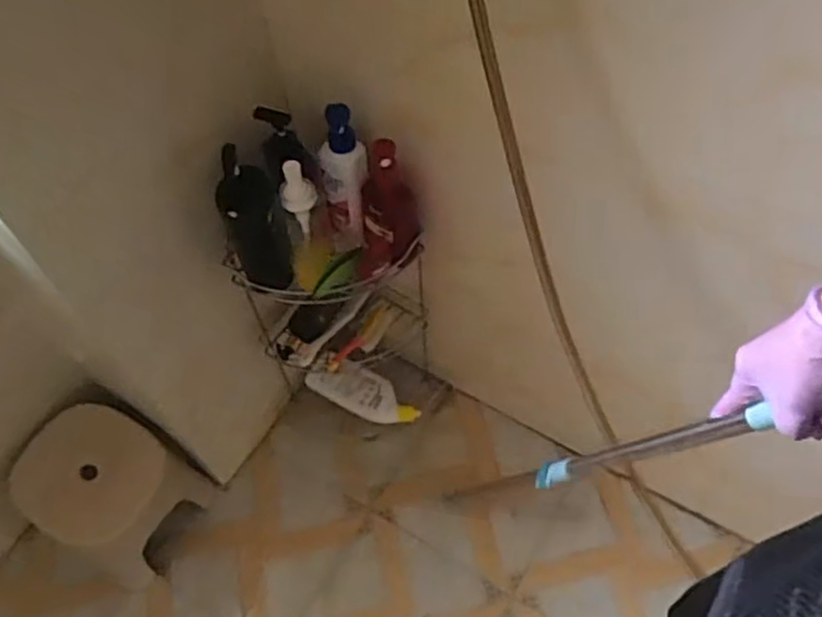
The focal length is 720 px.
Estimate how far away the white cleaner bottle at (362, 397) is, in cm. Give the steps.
Opposite edges: (315, 369), (411, 423)
Actual size ≈ 21.6 cm
Size in pixels = √((411 − 315)² + (423 − 369)²) = 110 px
Depth = focal length × actual size ÷ size in pixels = 720 × 21.6 ÷ 110 = 141.4 cm
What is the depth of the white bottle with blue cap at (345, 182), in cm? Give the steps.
Opposite edges: (345, 104), (345, 243)
Actual size ≈ 19.0 cm
Size in pixels = 243 − 104 = 139 px
Depth = focal length × actual size ÷ size in pixels = 720 × 19.0 ÷ 139 = 98.4 cm
